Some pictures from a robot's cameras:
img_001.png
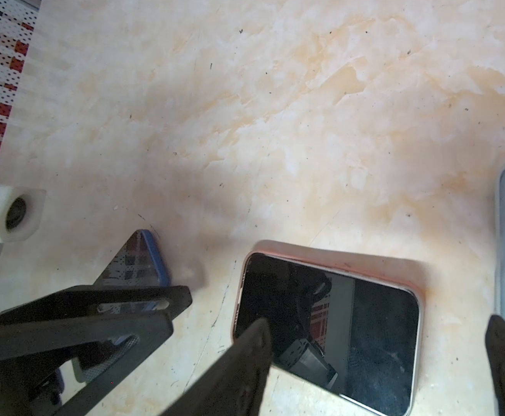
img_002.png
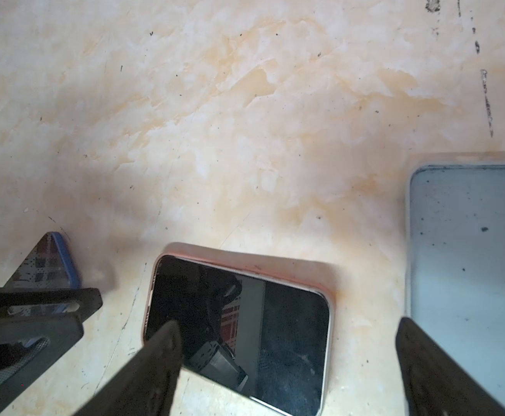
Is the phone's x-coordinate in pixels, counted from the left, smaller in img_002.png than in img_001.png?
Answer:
yes
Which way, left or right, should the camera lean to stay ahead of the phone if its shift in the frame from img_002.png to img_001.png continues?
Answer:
right
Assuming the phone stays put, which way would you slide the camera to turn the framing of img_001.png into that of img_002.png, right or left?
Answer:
right
